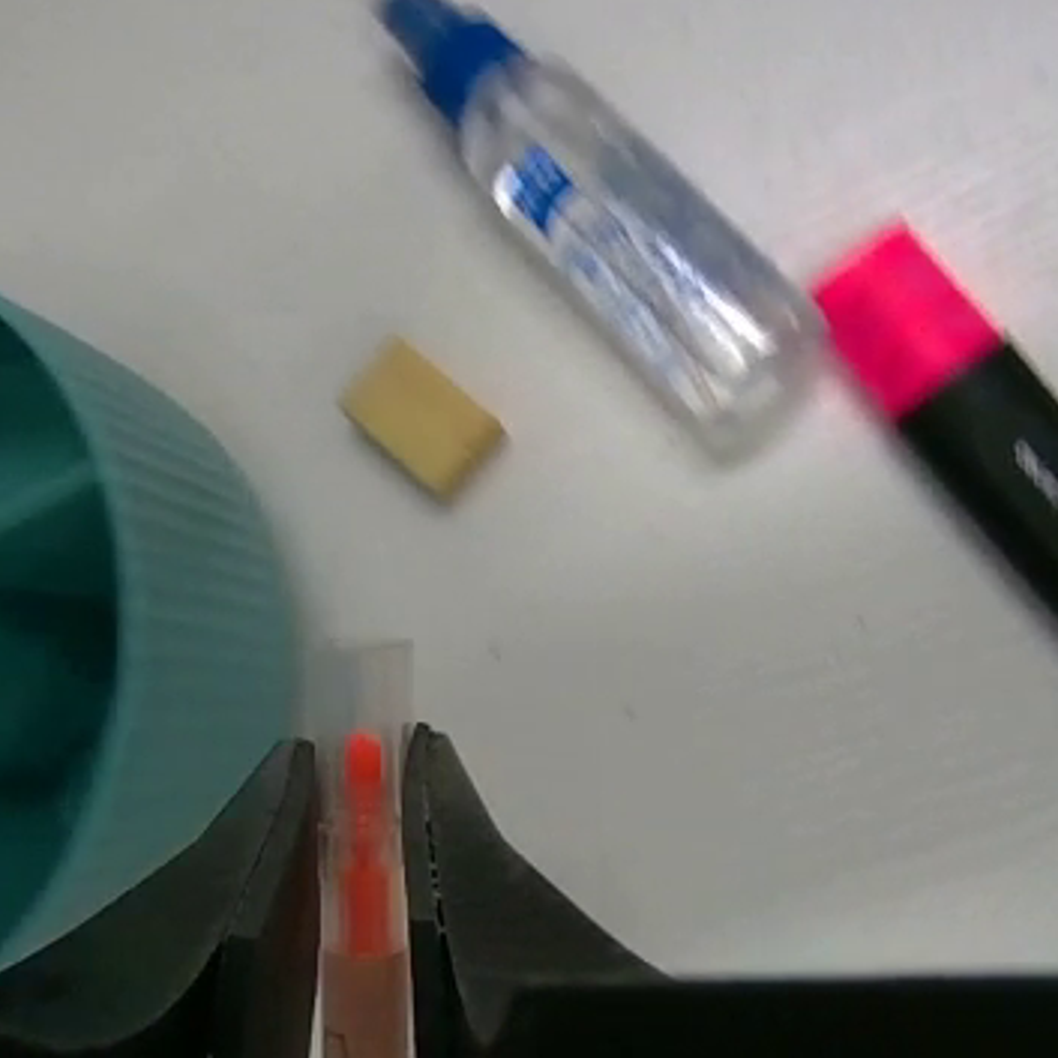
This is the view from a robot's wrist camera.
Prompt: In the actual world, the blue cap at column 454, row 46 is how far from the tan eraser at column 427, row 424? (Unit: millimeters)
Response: Approx. 83 millimeters.

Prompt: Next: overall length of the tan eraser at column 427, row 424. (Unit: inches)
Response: Approx. 1.4 inches.

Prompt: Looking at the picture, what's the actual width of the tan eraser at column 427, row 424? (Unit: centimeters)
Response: Approx. 2.1 centimeters.

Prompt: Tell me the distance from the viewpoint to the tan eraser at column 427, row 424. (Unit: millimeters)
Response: Approx. 270 millimeters.

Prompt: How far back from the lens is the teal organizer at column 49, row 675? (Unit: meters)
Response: Approx. 0.232 meters.

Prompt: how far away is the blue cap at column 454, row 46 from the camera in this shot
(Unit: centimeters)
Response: Approx. 26.2 centimeters.

